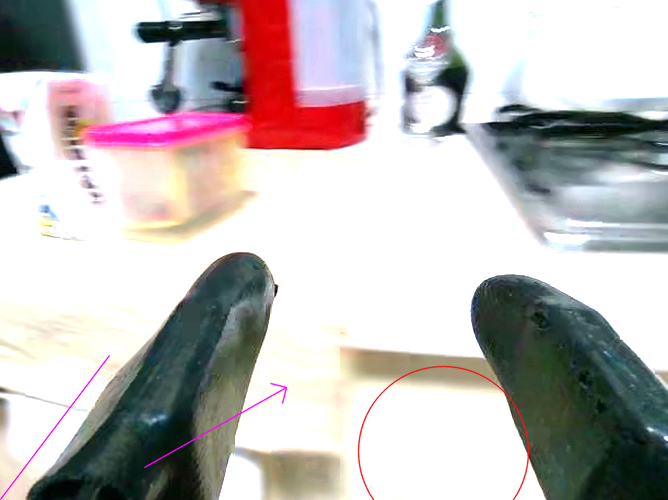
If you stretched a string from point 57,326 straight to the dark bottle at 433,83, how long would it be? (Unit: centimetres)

Around 49.9 centimeters.

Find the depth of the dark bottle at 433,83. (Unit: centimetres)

Around 57.0 centimeters.

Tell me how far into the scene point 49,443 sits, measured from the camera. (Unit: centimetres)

Around 28.2 centimeters.

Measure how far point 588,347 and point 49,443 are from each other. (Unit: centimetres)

Around 32.6 centimeters.

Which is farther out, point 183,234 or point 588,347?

Point 183,234.

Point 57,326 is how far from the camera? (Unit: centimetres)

Around 25.2 centimeters.

